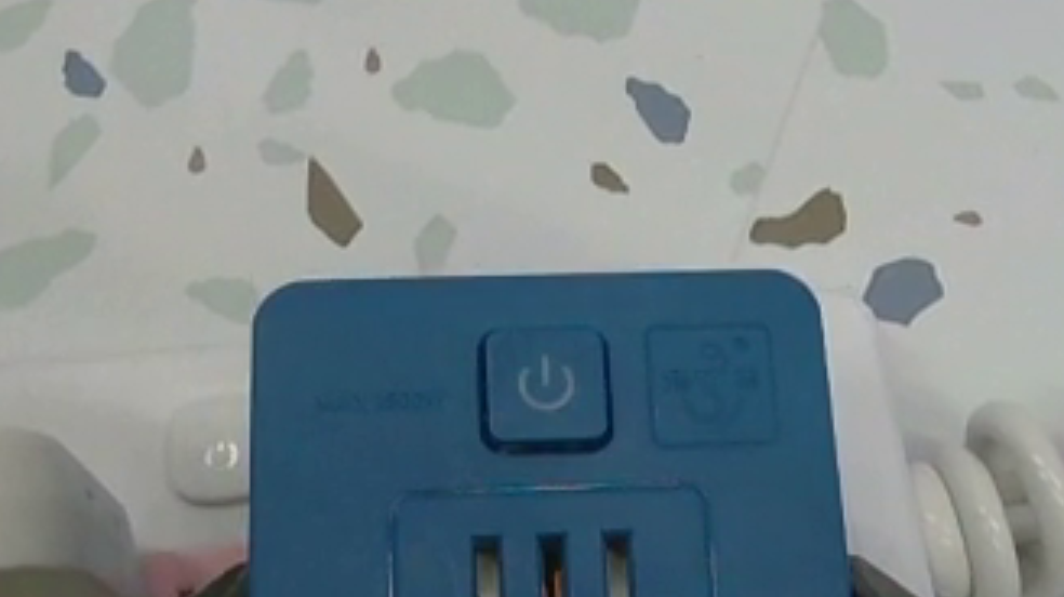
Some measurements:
Query: If a list named the square button at pixel 546,371 as the compact one and the blue plug as the bulky one, would the list contain an error?
Result: no
Query: Two boxes are each made to snugly fit one item, the blue plug or the square button at pixel 546,371. Which box is made for the square button at pixel 546,371, the smaller box or the bigger box?
Result: the smaller box
Query: If the photo is revealed on screen with an upward wipe, which of the square button at pixel 546,371 or the blue plug shows up first?
Result: the blue plug
Query: In pixel coordinates with the origin at the top-left and y increasing downward, which has the larger y value: the blue plug or the square button at pixel 546,371?
Result: the blue plug
